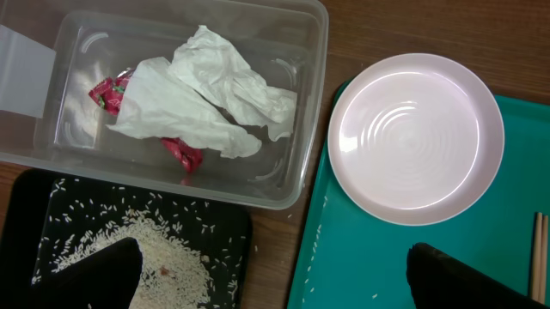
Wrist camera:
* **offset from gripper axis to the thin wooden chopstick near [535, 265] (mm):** right by 292, then down by 176
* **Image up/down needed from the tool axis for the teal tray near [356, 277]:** down
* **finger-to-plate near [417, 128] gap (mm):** 287
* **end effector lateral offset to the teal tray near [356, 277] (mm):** right by 93
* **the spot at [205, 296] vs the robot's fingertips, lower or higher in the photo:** lower
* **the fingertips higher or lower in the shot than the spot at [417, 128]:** lower
